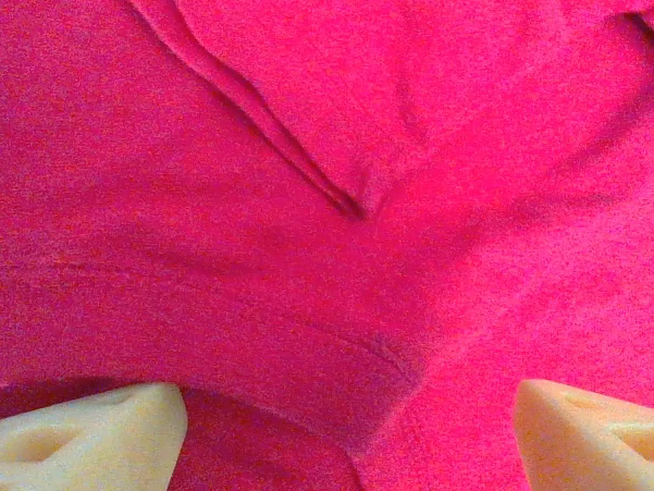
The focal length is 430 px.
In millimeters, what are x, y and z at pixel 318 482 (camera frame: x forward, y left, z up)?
(106, 2, -59)

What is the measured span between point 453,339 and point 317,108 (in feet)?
0.23

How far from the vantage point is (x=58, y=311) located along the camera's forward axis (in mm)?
87

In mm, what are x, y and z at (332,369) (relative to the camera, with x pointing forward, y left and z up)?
(104, -1, -30)

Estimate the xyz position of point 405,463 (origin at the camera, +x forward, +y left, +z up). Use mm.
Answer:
(117, -22, -60)

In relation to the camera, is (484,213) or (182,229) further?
(484,213)

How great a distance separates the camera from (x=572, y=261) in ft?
0.45

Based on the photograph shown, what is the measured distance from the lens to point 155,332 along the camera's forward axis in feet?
0.30

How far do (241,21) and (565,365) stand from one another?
14.0 centimetres

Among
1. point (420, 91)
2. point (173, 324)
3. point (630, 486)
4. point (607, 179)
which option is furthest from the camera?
point (607, 179)

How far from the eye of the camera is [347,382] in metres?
0.10

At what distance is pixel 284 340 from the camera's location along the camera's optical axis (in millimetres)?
101

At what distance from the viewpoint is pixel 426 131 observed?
11.5 centimetres

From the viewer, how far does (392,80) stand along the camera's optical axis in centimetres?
11.5

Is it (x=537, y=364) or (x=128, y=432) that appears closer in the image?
(x=128, y=432)

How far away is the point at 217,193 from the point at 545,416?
0.270ft

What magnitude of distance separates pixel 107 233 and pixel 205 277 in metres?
0.02

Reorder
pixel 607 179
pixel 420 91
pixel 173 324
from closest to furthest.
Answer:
pixel 173 324
pixel 420 91
pixel 607 179

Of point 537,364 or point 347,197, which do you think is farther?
point 537,364

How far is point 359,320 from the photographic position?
0.349ft

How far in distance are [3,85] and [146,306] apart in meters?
0.05

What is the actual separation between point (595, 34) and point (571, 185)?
0.198 feet

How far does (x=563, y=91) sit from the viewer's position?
0.14 metres
